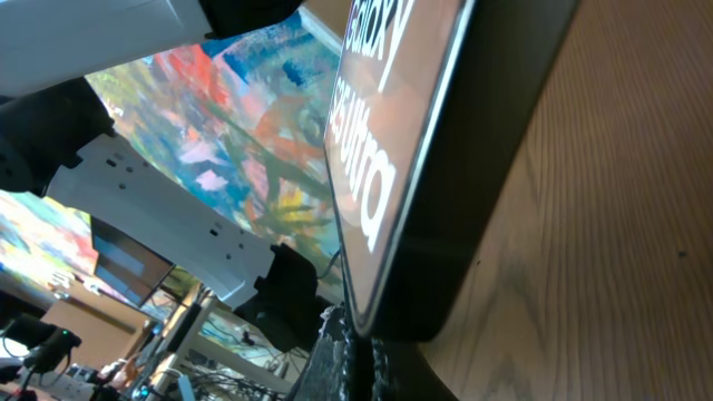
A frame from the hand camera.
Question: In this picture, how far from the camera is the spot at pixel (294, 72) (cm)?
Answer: 90.7

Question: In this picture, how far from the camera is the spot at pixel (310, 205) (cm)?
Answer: 125.9

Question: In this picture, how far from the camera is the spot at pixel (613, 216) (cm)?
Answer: 28.9

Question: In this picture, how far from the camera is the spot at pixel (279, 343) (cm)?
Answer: 37.5

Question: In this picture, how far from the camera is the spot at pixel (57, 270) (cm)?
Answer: 294.6

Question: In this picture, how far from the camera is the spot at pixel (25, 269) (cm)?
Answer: 321.0

